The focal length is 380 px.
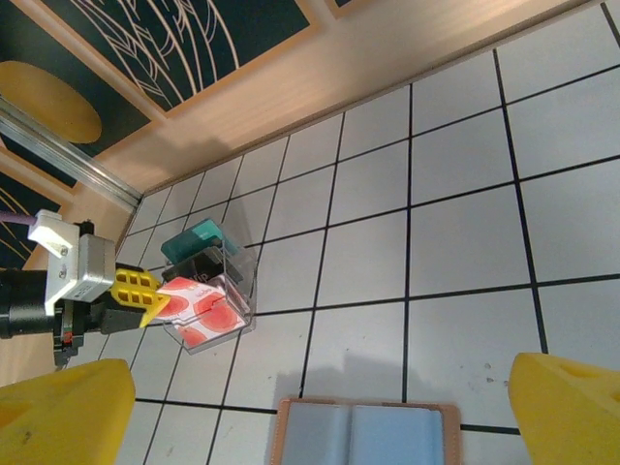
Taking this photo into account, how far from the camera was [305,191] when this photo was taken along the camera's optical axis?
50.2cm

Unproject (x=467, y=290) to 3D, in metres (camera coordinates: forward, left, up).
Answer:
(0.309, -0.128, -0.043)

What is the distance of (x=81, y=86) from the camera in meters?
0.640

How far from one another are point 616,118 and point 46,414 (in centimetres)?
40.5

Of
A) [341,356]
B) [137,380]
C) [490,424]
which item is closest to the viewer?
[490,424]

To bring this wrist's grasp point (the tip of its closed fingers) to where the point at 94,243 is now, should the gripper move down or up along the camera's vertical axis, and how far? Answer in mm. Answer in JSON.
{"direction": "up", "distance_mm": 29}

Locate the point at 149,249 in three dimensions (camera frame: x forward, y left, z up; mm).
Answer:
(679, 285, -23)

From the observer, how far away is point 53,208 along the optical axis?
2.477ft

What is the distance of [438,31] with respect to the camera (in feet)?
1.533

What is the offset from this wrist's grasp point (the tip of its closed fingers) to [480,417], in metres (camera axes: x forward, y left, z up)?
(0.166, -0.115, -0.089)

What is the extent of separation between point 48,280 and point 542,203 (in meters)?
0.404

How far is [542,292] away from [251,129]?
20.41 inches

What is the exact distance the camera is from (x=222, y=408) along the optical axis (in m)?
0.394

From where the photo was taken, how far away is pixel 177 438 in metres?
0.409

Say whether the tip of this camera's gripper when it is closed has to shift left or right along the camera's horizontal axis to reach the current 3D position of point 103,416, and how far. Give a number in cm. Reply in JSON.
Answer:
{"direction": "left", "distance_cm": 4.7}

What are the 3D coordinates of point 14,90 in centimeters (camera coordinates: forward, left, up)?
(67.4, 52.6, 26.0)

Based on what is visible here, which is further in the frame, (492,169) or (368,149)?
(368,149)

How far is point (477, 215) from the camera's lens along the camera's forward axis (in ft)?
1.111

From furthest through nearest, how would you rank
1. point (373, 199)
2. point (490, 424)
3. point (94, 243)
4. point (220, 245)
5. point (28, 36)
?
point (28, 36)
point (220, 245)
point (373, 199)
point (94, 243)
point (490, 424)

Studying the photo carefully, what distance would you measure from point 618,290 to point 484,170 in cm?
15.1

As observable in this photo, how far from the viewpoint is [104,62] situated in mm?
591

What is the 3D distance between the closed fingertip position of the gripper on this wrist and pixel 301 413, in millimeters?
266

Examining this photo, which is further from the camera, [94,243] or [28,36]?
[28,36]

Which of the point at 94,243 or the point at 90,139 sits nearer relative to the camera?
the point at 94,243

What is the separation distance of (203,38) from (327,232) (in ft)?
1.089

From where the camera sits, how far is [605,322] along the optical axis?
0.805ft

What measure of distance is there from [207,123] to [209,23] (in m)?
0.181
